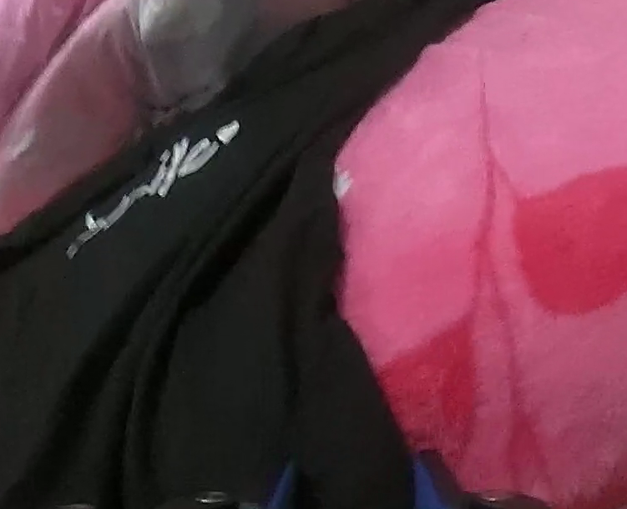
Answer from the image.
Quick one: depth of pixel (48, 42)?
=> 0.607 metres
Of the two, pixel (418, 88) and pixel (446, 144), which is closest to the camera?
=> Pixel (446, 144)
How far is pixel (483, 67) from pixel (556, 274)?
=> 0.168 metres
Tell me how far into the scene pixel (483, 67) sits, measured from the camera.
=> 0.284 metres
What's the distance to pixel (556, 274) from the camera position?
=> 0.148 metres
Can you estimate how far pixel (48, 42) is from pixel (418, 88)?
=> 0.479 metres
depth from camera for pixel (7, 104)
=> 0.632 metres
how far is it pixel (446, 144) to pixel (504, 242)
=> 0.077 metres
